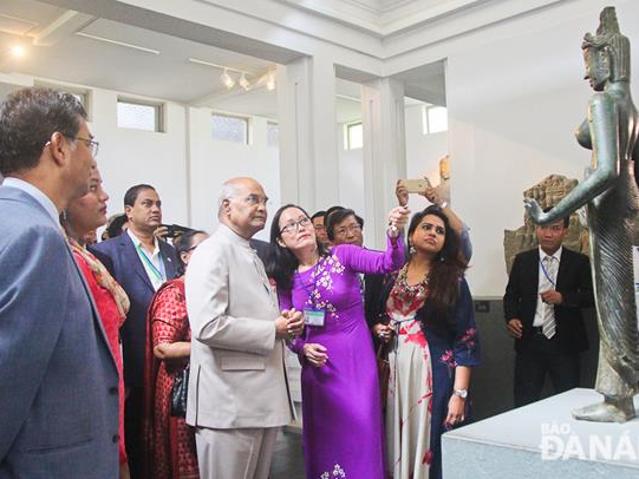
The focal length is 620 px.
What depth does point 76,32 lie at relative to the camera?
7.05 metres

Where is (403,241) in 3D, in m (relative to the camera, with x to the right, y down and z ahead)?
(0.35, 0.01, 2.59)

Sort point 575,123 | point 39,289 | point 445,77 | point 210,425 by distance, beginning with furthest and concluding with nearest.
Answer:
point 445,77 → point 575,123 → point 210,425 → point 39,289

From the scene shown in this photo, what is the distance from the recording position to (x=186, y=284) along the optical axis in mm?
2220

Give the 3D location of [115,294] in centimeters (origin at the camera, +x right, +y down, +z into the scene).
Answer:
(-68, 18, 207)

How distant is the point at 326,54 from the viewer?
5219 mm

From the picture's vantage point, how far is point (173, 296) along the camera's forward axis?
2437 mm

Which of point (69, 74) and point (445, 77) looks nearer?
point (445, 77)

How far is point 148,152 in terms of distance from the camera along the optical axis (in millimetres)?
9911

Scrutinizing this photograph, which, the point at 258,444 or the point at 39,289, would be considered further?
the point at 258,444

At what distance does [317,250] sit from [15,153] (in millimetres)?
1699

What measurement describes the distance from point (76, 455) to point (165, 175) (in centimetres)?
927

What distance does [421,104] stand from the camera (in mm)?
10602

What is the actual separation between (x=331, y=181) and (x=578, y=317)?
7.84 ft

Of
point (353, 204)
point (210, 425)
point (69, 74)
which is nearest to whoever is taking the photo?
point (210, 425)

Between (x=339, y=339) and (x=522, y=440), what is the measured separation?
1.16 meters

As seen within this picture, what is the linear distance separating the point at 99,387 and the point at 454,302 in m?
1.72

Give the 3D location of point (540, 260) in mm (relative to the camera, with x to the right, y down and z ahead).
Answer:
(1335, 125, 3695)

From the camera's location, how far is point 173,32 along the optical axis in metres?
4.51

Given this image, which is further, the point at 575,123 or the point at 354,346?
the point at 575,123

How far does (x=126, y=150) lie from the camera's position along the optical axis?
964 centimetres

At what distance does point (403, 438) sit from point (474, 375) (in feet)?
6.40

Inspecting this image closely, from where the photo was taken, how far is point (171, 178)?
10.2m
